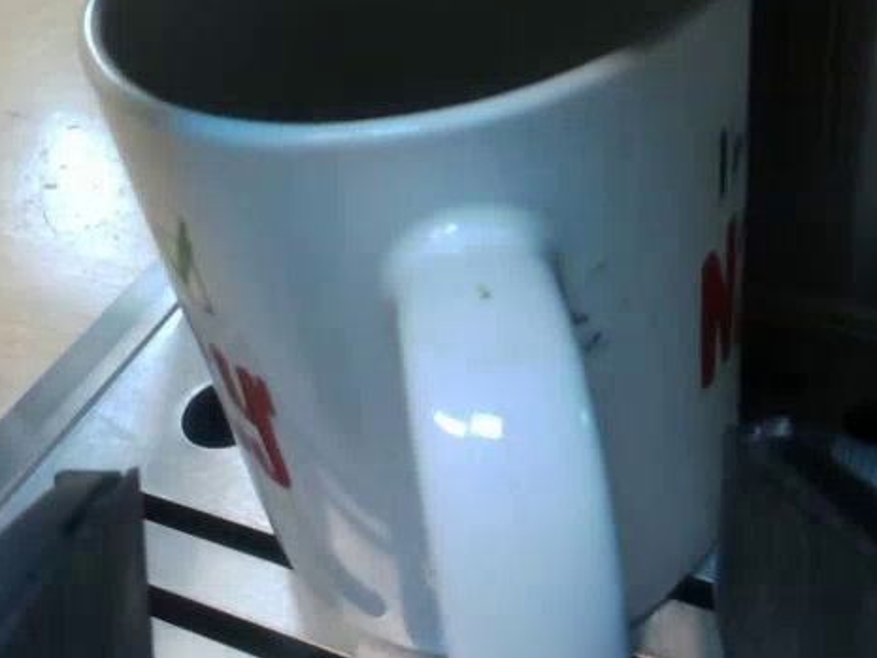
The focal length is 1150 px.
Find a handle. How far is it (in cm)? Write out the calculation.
Pixel: (508, 442)
Edge pixels: (418, 476), (599, 449)
Size in pixels = sqrt((599 - 418)**2 + (476 - 449)**2) = 183 px
True size ~ 1.5 cm
Depth = focal length * true size / size in pixels = 1150 * 1.5 / 183 = 9.4 cm
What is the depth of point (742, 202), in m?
0.147
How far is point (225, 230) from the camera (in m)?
0.123
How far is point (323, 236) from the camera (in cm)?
11.8
